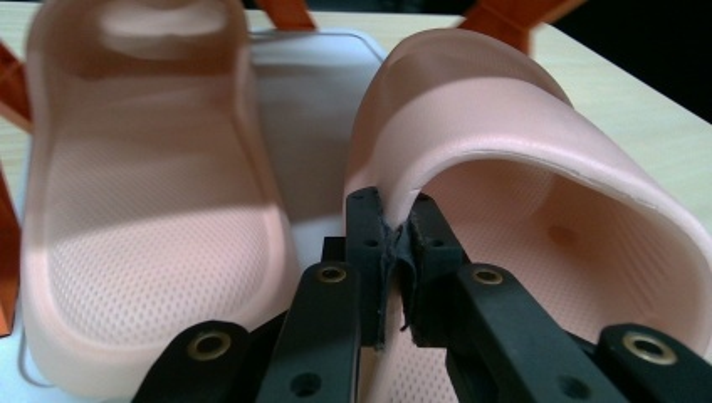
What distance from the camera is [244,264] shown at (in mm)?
122

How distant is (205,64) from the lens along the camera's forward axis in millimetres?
198

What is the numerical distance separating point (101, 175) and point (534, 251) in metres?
0.18

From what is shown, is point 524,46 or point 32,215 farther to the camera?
point 524,46

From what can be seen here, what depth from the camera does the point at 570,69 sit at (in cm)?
40.5

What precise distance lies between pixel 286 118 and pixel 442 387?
0.17m

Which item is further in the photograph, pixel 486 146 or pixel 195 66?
pixel 195 66

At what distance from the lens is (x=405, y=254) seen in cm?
8.4

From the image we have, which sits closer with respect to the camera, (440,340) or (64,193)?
(440,340)

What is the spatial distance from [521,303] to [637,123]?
0.38 m

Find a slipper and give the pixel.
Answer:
[536,193]

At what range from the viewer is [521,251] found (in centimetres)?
16.8

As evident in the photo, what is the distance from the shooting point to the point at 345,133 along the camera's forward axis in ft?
0.75

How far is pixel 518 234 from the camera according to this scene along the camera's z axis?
0.17 meters

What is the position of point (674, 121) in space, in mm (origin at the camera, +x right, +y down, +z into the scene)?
(318, -80, 362)

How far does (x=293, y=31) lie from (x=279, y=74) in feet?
0.24

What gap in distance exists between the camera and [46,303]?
103mm

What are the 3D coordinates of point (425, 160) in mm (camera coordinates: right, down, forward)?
(18, -11, 93)
